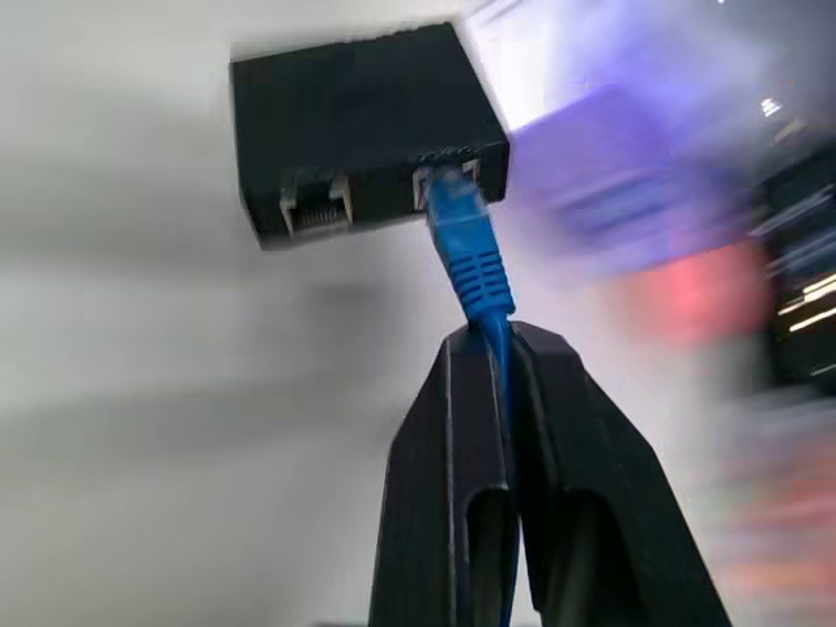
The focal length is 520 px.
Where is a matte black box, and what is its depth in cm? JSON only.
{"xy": [341, 120], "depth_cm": 10.4}
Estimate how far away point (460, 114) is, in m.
0.107
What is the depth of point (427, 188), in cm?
10.3
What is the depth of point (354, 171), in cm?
9.8
